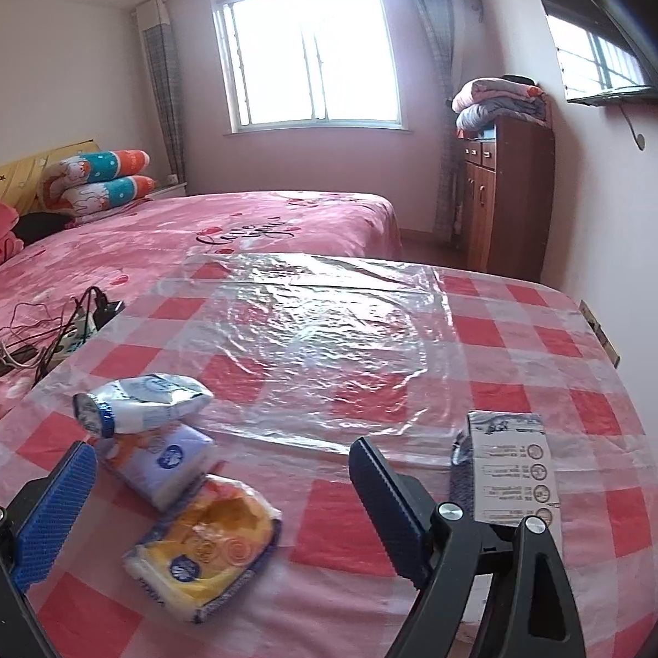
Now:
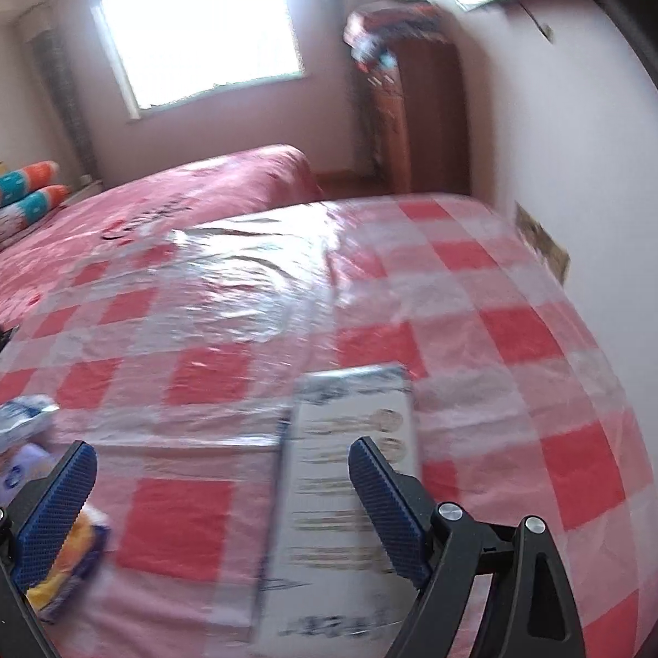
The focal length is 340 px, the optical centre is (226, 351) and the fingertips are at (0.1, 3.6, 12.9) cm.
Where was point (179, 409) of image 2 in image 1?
[347, 421]
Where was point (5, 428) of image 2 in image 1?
[163, 403]
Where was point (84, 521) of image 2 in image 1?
[263, 515]
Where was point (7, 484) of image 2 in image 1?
[161, 463]
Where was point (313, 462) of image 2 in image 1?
[491, 475]
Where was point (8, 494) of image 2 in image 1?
[162, 473]
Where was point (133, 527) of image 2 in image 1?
[311, 525]
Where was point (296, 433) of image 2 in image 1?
[477, 453]
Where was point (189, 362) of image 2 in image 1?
[348, 380]
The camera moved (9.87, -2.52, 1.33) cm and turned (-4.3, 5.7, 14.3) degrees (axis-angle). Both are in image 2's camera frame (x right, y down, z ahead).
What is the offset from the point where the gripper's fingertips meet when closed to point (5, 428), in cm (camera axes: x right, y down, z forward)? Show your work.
Same point in image 1: (163, 403)
Lens distortion: too large to triangulate
Depth by eye ≈ 19.3 cm
Right of the camera ≈ -15.1 cm
Down from the camera ≈ 5.3 cm
From the fingertips = (right, down, depth) - fingertips = (-15.1, 5.3, 19.3) - (0.1, 3.6, 12.9) = (-15.2, 1.7, 6.4) cm
Is that point where the fingertips would close? no
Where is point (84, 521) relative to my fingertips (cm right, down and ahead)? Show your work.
Same point in image 1: (263, 515)
Lens distortion: too large to triangulate
Depth by eye ≈ 15.5 cm
Right of the camera ≈ -7.6 cm
Down from the camera ≈ 9.2 cm
From the fingertips = (right, down, depth) - fingertips = (-7.6, 9.2, 15.5) - (0.1, 3.6, 12.9) = (-7.7, 5.6, 2.6) cm
Is that point where the fingertips would close? no
